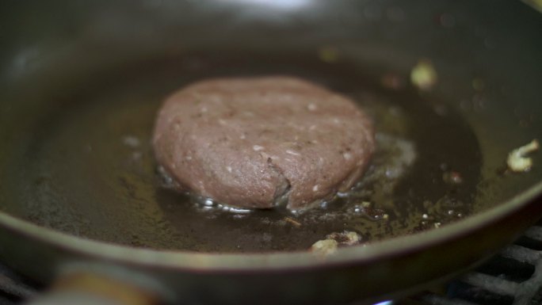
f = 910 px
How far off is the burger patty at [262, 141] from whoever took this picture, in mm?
399 millimetres.

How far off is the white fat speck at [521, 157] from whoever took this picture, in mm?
414 millimetres.

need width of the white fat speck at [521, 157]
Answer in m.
0.01 metres.

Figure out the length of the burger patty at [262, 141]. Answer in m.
0.10 metres.

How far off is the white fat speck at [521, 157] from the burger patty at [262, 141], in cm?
12 centimetres.

